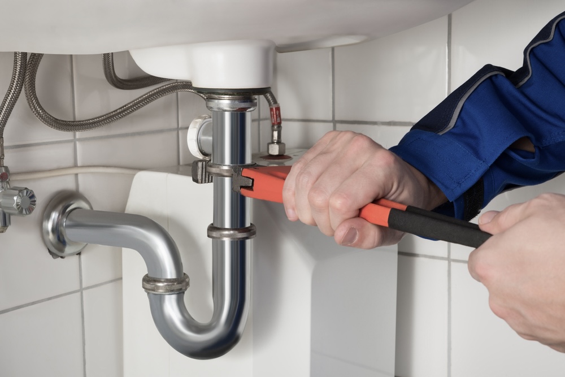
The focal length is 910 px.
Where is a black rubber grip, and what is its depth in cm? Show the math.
Pixel: (437, 228)
Edge pixels: (389, 216), (487, 238)
Apparent size = √((487 - 389)² + (238 - 216)²) = 100 px
True size ≈ 7.1 cm
Depth = focal length × true size / apparent size = 910 × 7.1 / 100 = 64.6 cm
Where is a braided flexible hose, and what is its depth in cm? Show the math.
Pixel: (96, 120)
Edge pixels: (27, 99), (203, 96)
Apparent size = √((203 - 27)² + (99 - 96)²) = 176 px
True size ≈ 17.9 cm
Depth = focal length × true size / apparent size = 910 × 17.9 / 176 = 92.6 cm
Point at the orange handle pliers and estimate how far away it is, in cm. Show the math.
Pixel: (372, 211)
Edge pixels: (234, 177), (487, 238)
Apparent size = √((487 - 234)² + (238 - 177)²) = 260 px
True size ≈ 19.3 cm
Depth = focal length × true size / apparent size = 910 × 19.3 / 260 = 67.5 cm
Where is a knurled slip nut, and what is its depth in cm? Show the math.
Pixel: (165, 285)
Edge pixels: (141, 285), (190, 284)
Apparent size = √((190 - 141)² + (285 - 284)²) = 49 px
True size ≈ 4.7 cm
Depth = focal length × true size / apparent size = 910 × 4.7 / 49 = 87.3 cm
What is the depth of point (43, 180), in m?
0.924
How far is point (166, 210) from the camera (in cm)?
96.7
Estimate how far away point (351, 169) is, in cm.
74.0
